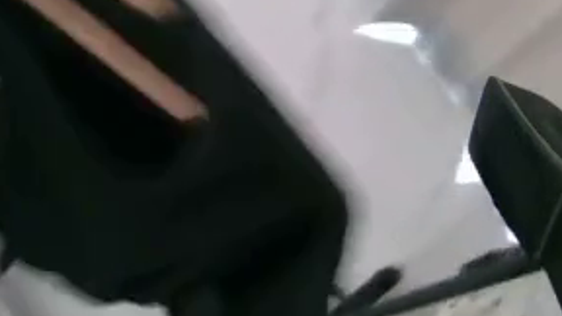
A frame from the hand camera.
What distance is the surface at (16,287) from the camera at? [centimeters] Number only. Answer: 103
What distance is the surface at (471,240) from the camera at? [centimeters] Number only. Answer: 140
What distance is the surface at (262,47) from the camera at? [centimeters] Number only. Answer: 140
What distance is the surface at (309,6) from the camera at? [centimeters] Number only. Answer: 148
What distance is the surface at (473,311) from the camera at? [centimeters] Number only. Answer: 85
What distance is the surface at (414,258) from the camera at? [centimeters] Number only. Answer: 133
